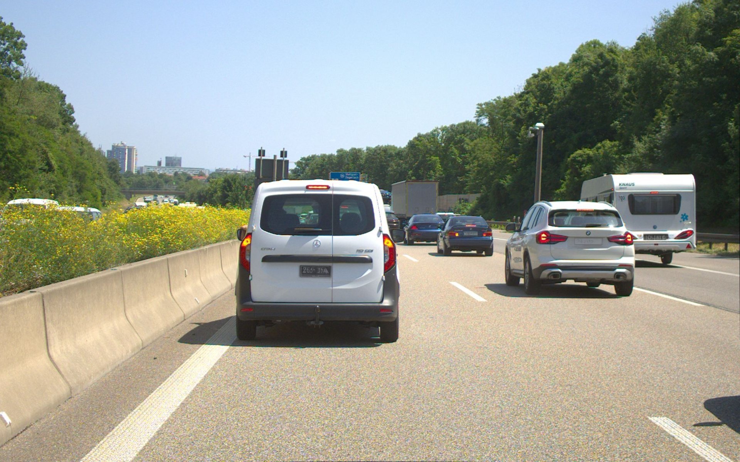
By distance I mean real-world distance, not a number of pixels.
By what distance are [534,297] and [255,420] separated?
544 inches

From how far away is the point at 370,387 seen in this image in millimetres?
11090

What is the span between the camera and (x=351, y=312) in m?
13.5

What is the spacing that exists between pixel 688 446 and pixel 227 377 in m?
4.58

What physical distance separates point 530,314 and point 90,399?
391 inches

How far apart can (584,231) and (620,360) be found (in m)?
8.95

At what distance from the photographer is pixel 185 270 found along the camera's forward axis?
1761 cm

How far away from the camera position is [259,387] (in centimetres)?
1098

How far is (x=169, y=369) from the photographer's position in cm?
1211

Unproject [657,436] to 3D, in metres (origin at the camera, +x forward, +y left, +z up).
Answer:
(8.91, -1.96, -1.41)

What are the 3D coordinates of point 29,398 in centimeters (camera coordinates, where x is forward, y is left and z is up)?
(886, 226, -115)

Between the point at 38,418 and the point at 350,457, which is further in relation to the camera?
the point at 38,418

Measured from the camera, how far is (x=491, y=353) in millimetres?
13888

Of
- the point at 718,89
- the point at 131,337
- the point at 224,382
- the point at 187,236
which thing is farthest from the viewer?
the point at 718,89

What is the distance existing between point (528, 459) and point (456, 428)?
3.58 feet

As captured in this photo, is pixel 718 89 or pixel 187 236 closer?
pixel 187 236

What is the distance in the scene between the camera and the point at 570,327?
17016 mm

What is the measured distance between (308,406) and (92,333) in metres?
2.38

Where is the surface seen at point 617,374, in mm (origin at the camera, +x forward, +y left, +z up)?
(12266, -2324, -1366)

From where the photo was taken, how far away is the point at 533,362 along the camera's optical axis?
1302 centimetres

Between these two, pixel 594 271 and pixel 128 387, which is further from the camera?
pixel 594 271

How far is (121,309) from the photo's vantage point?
12825mm

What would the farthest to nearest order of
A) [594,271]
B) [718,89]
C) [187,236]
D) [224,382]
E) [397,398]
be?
[718,89] > [594,271] > [187,236] > [224,382] > [397,398]
